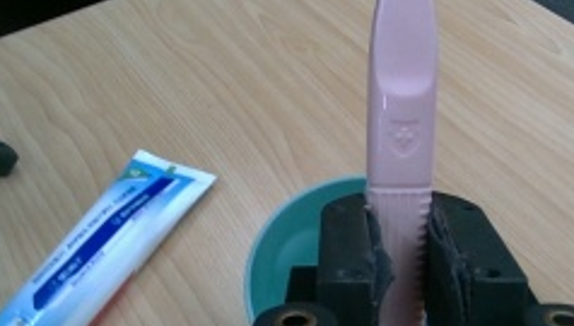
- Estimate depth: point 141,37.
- 45.8 centimeters
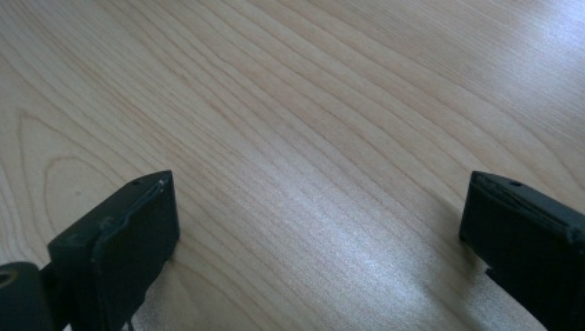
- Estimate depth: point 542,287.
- 6.0 centimeters
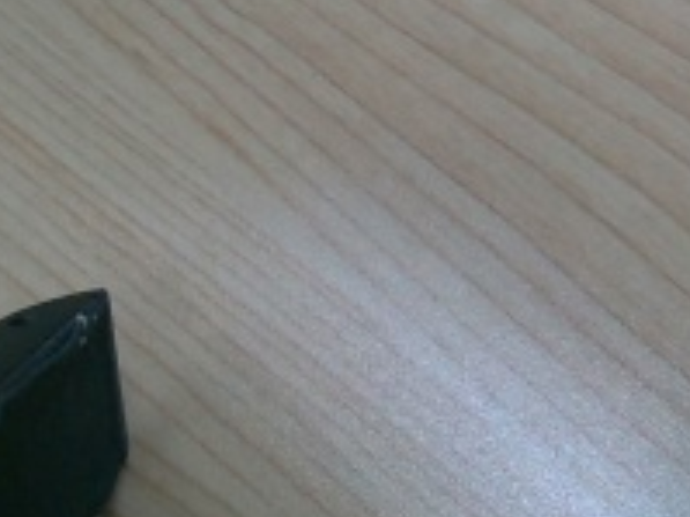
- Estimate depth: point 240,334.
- 10.7 centimeters
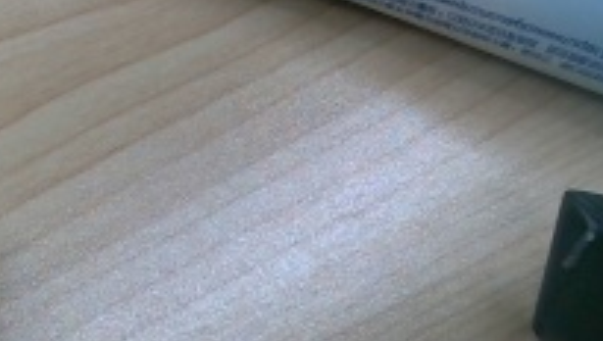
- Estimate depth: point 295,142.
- 11.5 centimeters
